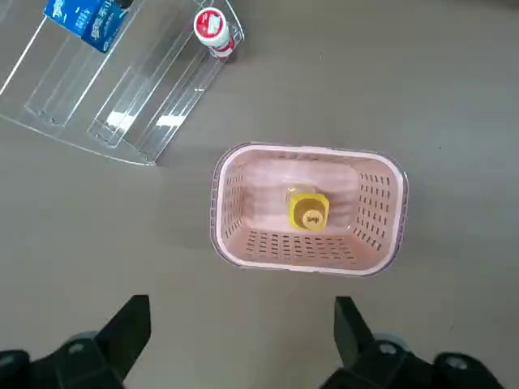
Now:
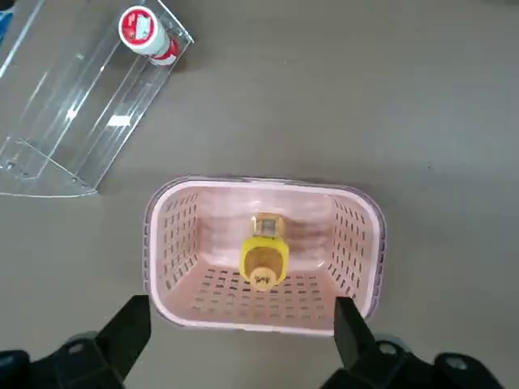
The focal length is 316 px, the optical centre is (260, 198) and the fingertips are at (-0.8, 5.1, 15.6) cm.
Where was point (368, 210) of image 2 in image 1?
[393, 169]
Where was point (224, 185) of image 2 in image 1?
[278, 149]
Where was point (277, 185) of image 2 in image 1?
[322, 149]
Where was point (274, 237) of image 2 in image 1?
[316, 193]
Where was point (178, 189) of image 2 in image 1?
[242, 151]
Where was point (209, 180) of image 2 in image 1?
[268, 144]
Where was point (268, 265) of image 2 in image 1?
[316, 209]
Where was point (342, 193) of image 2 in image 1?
[372, 156]
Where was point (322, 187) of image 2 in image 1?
[356, 151]
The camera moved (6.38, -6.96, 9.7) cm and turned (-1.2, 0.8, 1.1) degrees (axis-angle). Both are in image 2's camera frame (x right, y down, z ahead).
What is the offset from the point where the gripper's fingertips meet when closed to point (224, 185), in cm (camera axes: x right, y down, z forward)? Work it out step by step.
Match in image 1: (278, 149)
Lens distortion: small
With the camera's turn undone = (278, 149) rotated by (1.2, -0.8, -1.1) degrees = (273, 142)
Parallax in x = 273 − 224 = 49 px
Pixels from centre = 273 − 260 = 13 px
Depth = (focal length × move right − pixels from centre × move ahead) ÷ parallax = (316 × 6.38 − 13 × 9.7) ÷ 49 = (2016.08 − 126.1) ÷ 49 = 1889.98 ÷ 49 = 38.6 cm
Right of the camera ≈ -4.5 cm
Down from the camera ≈ -1.7 cm
Offset = (right, down, depth) − fingertips = (-4.5, -1.7, 38.6) − (-0.8, 5.1, 15.6) = (-3.7, -6.8, 23.0) cm
If I closed now, would that point be between the fingertips? no
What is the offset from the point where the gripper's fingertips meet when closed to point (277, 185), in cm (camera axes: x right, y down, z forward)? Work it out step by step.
Match in image 1: (322, 149)
Lens distortion: small
With the camera's turn undone = (322, 149) rotated by (1.2, -0.8, -1.1) degrees = (317, 141)
Parallax in y = 141 − 185 = -44 px
Pixels from centre = 141 − 198 = -57 px
Depth = (focal length × move down − pixels from centre × move ahead) ÷ parallax = (316 × (-6.96) − (-57) × 9.7) ÷ (-44) = (-2199.36 − (-552.9)) ÷ (-44) = -1646.46 ÷ (-44) = 37.4 cm
Right of the camera = (x − centre x) × depth ÷ focal length = (277 − 260) × 37.4 ÷ 316 = 2.0 cm
Down from the camera = (y − centre y) × depth ÷ focal length = (185 − 198) × 37.4 ÷ 316 = -1.5 cm
Offset = (right, down, depth) − fingertips = (2.0, -1.5, 37.4) − (-0.8, 5.1, 15.6) = (2.8, -6.6, 21.8) cm
If I closed now, would that point be between the fingertips? no
